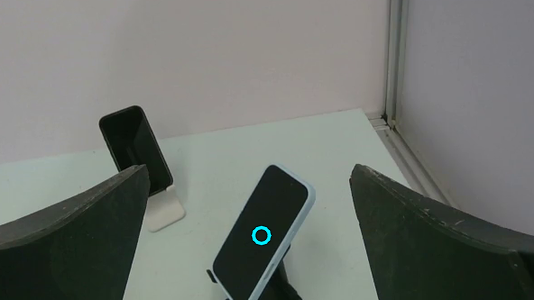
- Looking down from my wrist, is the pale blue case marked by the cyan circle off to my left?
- no
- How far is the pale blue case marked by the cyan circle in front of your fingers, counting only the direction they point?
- around 68 mm
